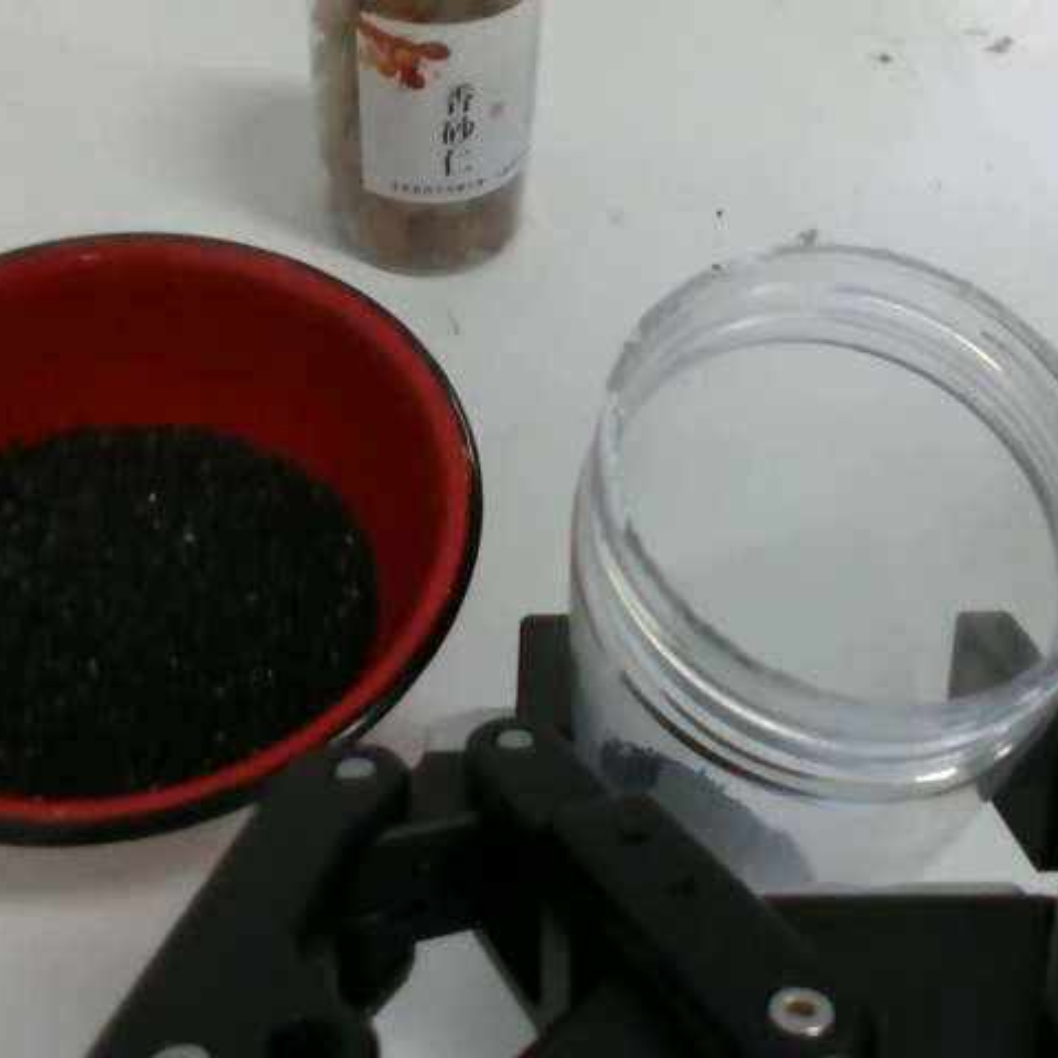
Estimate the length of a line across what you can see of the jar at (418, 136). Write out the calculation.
Physical size ≈ 5.9 cm
Edge pixels: (322, 136), (530, 136)
Size in the image = 530 - 322 = 208 px
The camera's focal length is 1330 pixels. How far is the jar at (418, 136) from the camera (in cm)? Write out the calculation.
Distance = focal length × physical size / size in the image = 1330 × 5.9 / 208 = 37.7 cm
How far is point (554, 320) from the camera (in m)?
0.406
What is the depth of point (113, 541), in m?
0.335
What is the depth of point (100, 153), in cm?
42.8
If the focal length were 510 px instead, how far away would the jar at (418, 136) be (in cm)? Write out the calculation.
Distance = focal length × physical size / size in the image = 510 × 5.9 / 208 = 14.5 cm
